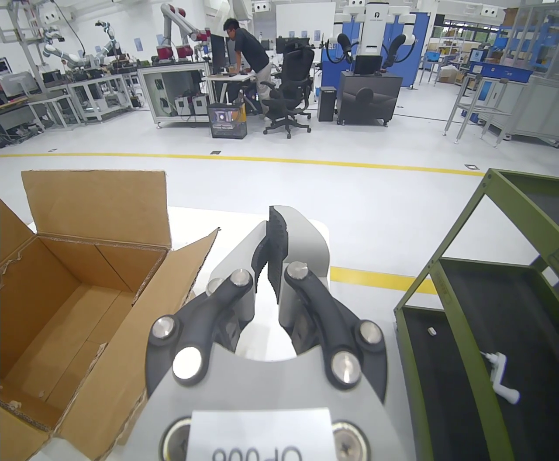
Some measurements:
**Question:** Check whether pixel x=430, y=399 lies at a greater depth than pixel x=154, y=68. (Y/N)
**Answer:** N

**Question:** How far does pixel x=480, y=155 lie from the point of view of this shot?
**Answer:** Roughly 7.4 feet

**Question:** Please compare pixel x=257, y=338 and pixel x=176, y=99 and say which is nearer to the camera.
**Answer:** Pixel x=257, y=338

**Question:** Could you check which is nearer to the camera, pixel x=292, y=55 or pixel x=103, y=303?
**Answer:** Pixel x=103, y=303

